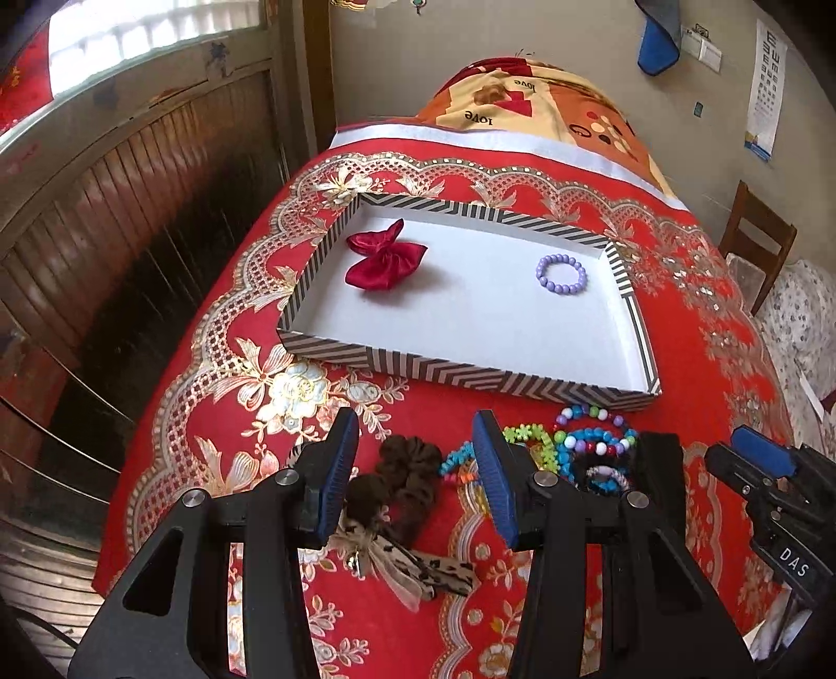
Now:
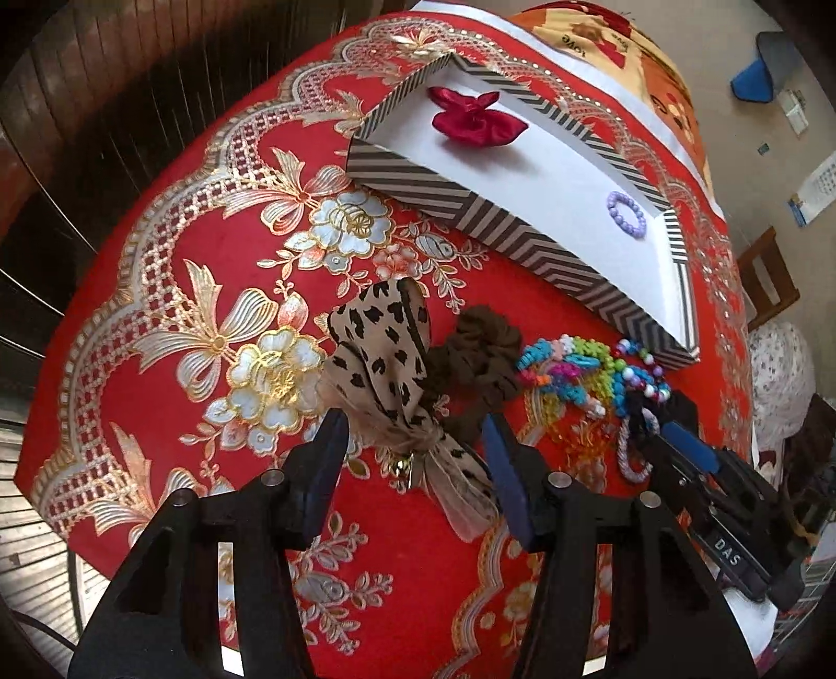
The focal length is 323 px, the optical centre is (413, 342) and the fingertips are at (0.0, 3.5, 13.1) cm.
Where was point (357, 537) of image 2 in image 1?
[334, 612]
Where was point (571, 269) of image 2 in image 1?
[476, 375]
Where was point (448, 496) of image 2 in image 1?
[392, 580]
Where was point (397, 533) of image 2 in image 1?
[364, 609]
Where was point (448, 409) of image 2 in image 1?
[388, 515]
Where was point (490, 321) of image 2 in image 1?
[402, 446]
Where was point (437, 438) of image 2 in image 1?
[370, 539]
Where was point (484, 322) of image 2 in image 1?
[395, 449]
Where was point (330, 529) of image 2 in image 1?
[314, 607]
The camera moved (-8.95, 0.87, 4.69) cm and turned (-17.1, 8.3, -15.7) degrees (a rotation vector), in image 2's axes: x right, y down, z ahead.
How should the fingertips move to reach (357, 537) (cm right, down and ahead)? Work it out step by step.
In image 1: (334, 612)
Lens distortion: too large to triangulate
Depth by eye ≈ 13.8 cm
Right of the camera ≈ -2.8 cm
Down from the camera ≈ 9.7 cm
From the fingertips = (right, down, depth) - fingertips = (-2.8, 9.7, 13.8) - (0.0, 3.5, 13.1) = (-2.8, 6.2, 0.7) cm
Between the fingers? no
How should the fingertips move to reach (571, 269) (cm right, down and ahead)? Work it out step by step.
In image 1: (476, 375)
Lens distortion: too large to triangulate
Depth by eye ≈ 18.9 cm
Right of the camera ≈ 10.3 cm
Down from the camera ≈ -4.7 cm
From the fingertips = (right, down, depth) - fingertips = (10.3, -4.7, 18.9) - (0.0, 3.5, 13.1) = (10.3, -8.2, 5.8) cm
Between the fingers? no
